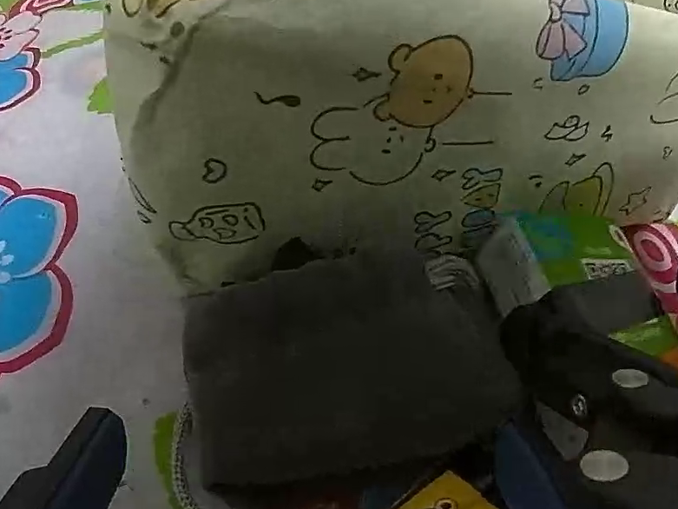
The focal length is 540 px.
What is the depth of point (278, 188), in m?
0.124
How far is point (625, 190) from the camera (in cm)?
15.9
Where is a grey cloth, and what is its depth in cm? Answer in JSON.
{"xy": [326, 367], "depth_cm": 12.2}
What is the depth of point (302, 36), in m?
0.089
